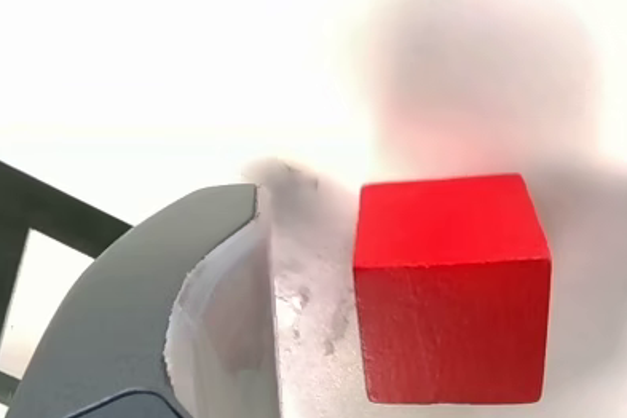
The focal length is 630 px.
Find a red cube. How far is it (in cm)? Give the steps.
Pixel: (453, 289)
Edge pixels: (354, 289), (549, 289)
Span in the image = 549 - 354 = 195 px
True span ≈ 3.7 cm
Depth = focal length * true span / span in the image = 630 * 3.7 / 195 = 12.0 cm
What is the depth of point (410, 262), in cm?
12.2
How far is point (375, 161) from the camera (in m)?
0.162
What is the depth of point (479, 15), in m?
0.139
